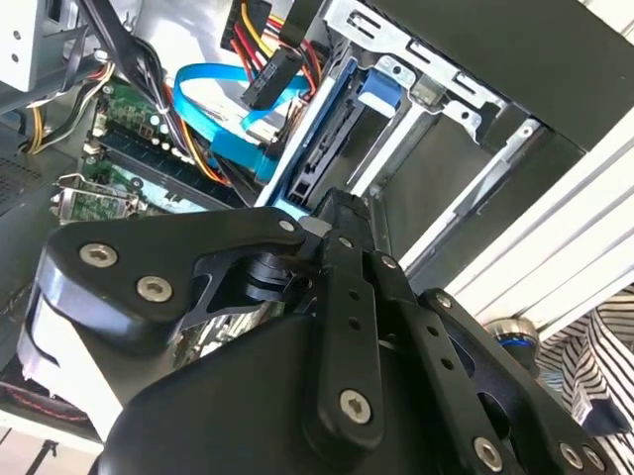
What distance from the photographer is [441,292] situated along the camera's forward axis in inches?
4.90

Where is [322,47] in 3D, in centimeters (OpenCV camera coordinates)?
(0.5, -13.1, 27.3)

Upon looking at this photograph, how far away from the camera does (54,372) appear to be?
7.6 centimetres

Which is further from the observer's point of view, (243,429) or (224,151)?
(224,151)

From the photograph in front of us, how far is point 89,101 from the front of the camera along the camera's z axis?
0.332 meters

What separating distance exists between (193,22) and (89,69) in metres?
0.086

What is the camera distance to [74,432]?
334 mm

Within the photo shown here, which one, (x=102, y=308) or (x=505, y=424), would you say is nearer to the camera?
(x=102, y=308)

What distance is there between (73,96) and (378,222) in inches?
11.06

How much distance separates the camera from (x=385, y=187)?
35.6 cm

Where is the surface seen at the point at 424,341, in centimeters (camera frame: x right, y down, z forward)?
(2.5, 2.5, 9.2)

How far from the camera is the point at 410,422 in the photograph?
77 mm

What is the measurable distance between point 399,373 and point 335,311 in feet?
0.068

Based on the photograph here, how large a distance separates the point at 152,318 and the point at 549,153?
16.2cm

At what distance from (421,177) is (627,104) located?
14.8 cm

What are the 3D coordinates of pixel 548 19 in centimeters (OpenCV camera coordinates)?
(8.0, -7.4, 13.4)

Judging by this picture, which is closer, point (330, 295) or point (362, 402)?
point (362, 402)

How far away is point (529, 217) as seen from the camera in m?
0.380

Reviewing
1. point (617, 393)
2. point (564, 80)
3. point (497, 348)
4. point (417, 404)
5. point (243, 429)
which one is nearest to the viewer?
point (243, 429)

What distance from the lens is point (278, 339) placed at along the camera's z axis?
81mm

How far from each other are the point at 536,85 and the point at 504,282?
1.068 feet

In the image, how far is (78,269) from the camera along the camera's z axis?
69 millimetres

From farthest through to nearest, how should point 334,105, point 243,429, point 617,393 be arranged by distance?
point 617,393 > point 334,105 > point 243,429
